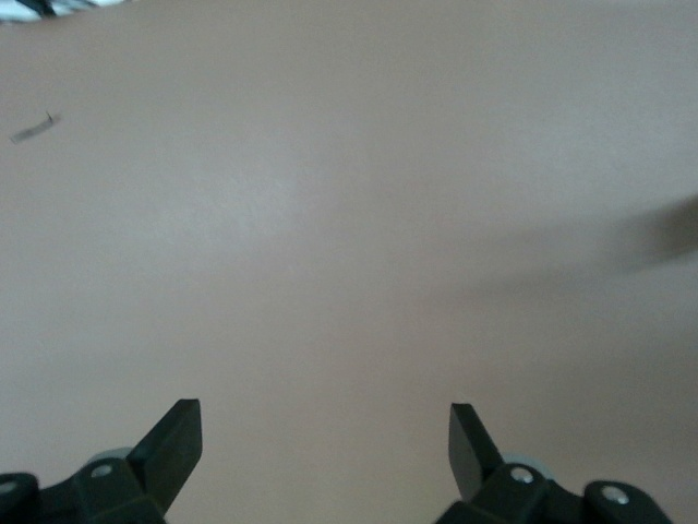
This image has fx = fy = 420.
Give me the range from the camera to point 443,259. Use cm. 62.9 centimeters.
How far is point 521,508 from where the picture was taken (cm)? 9.3 centimeters.
how far point 556,26 from point 501,217
Use cm. 27.2 centimeters.
Let me know the depth of point 501,217. Use cm. 61.7 centimeters.
For this image, determine the depth of point 556,26. Use cm. 58.2 centimeters.
please estimate depth for point 529,250
Use cm. 62.1 centimeters.
How far is point 443,259 located from point 430,298 (cm)? 6.2 centimeters.
